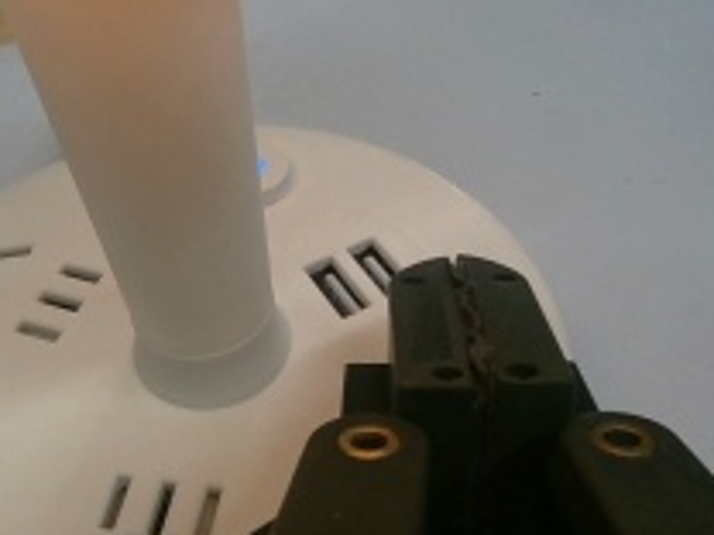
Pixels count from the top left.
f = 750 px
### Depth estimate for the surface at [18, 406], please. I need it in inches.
4.3 inches

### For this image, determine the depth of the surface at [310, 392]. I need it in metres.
0.111 metres

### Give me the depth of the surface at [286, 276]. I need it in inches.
5.0 inches

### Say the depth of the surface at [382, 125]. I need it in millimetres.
200 millimetres

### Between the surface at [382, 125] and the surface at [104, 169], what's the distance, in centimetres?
12.7 centimetres

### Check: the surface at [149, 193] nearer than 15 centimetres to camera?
Yes

